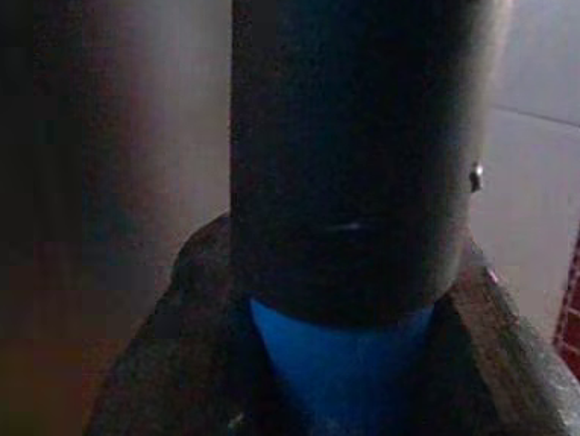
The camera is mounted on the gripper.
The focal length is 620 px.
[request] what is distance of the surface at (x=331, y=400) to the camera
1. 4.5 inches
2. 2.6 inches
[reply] 2
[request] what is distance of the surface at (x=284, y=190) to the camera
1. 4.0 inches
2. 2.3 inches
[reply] 2
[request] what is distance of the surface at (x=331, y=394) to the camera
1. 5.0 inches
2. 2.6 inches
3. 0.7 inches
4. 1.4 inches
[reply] 2
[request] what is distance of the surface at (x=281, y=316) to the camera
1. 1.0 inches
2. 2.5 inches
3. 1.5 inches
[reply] 2
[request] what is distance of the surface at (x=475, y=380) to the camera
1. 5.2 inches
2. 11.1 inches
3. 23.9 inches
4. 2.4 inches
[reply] 4
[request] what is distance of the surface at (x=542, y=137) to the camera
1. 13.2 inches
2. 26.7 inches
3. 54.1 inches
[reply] 2
